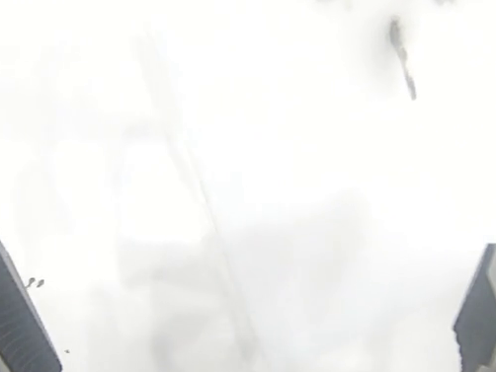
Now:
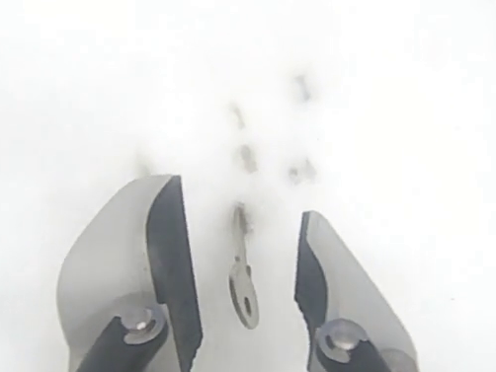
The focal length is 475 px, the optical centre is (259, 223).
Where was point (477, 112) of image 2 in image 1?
out of view
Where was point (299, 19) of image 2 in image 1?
out of view
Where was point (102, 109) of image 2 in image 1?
out of view
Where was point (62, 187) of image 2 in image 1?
out of view
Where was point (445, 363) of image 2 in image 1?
out of view
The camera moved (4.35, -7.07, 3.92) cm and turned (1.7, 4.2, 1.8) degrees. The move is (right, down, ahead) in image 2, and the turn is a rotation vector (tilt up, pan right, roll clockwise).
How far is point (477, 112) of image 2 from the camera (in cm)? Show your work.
Match in image 1: out of view, so can't triangulate
Depth: about 16.8 cm
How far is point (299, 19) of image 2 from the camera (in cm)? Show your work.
Match in image 1: out of view, so can't triangulate
Depth: about 15.0 cm
